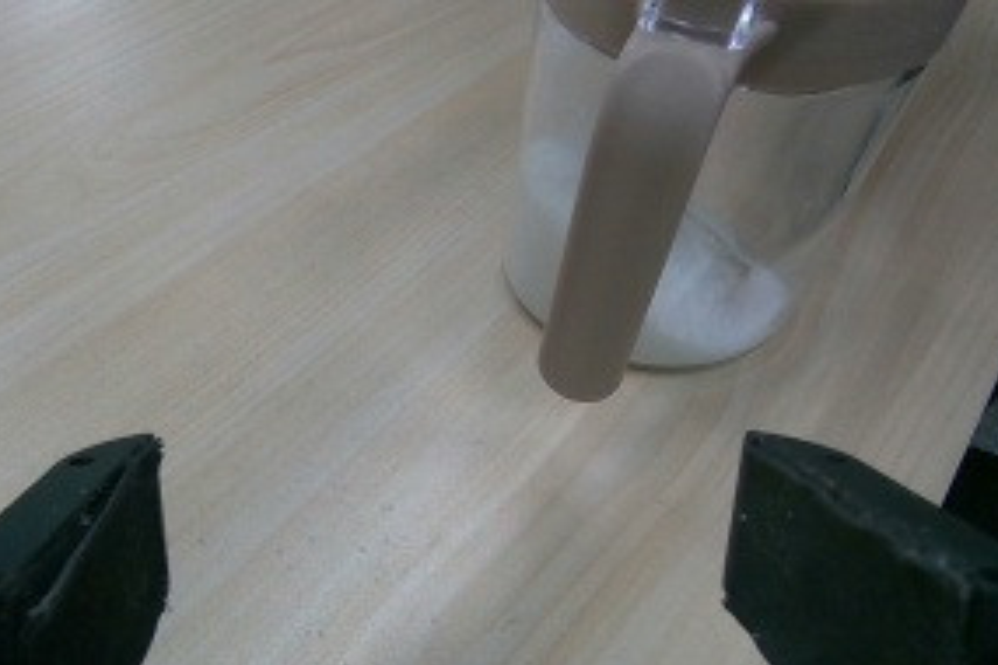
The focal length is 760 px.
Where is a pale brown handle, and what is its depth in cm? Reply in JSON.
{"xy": [674, 71], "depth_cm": 11.5}
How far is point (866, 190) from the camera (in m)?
0.245
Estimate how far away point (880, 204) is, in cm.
24.0
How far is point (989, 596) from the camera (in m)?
0.061
